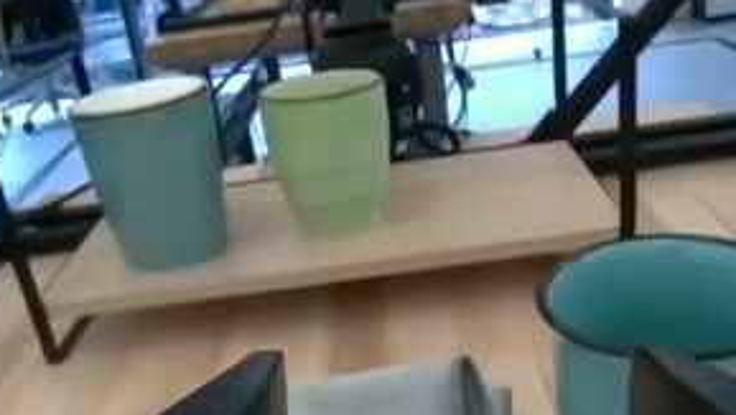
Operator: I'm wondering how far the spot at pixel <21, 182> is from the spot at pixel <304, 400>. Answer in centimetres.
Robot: ~357.4 centimetres.
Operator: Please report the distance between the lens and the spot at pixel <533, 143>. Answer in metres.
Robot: ~0.744 metres.
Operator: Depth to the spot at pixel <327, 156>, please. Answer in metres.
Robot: ~0.562 metres.
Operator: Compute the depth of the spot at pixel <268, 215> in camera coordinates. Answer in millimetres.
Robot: ~653 millimetres.
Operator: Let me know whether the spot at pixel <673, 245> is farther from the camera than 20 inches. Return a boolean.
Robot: False
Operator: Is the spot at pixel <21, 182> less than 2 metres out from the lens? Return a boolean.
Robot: False
